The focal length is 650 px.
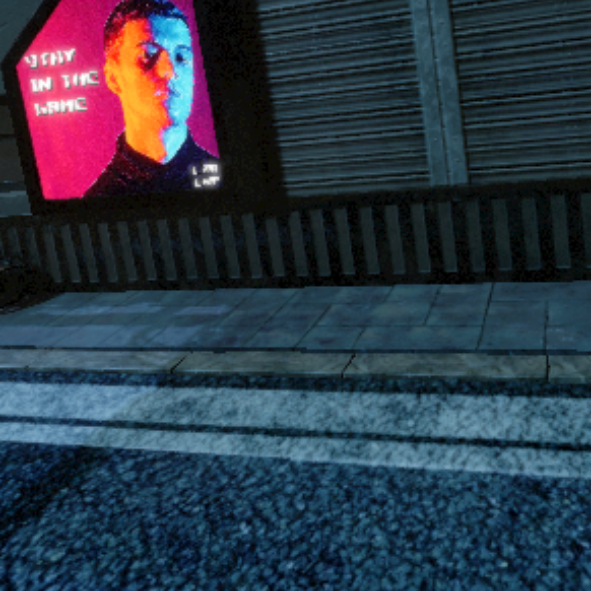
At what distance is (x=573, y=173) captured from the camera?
457 centimetres

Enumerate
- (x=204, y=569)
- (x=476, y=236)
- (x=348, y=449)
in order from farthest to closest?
(x=476, y=236)
(x=348, y=449)
(x=204, y=569)

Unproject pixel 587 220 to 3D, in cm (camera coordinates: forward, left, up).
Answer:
(467, -220, 56)

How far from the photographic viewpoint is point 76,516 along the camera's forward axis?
11.5 feet

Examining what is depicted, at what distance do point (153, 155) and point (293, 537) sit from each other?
392cm

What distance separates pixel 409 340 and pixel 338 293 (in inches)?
46.5

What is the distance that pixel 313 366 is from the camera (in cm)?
443

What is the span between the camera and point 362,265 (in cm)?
552

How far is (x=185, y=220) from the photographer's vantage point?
602 centimetres

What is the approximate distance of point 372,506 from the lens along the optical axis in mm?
3118

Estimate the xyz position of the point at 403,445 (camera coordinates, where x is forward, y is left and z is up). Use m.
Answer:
(3.48, -0.56, -0.72)

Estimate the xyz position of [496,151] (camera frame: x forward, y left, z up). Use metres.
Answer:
(4.72, -1.54, 1.10)

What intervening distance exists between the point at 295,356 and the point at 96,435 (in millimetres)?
1285

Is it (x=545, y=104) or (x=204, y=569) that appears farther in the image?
(x=545, y=104)

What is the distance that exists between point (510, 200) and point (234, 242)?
96.7 inches

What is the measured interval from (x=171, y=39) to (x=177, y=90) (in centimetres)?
44

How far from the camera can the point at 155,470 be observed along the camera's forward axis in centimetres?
373

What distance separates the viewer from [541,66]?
14.3ft

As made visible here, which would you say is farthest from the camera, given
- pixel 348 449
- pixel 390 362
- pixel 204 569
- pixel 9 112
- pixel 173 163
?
pixel 9 112

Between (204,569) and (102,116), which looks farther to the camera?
(102,116)

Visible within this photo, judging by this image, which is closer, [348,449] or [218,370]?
[348,449]

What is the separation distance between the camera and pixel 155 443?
13.0 ft

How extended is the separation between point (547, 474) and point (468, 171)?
2.52 meters
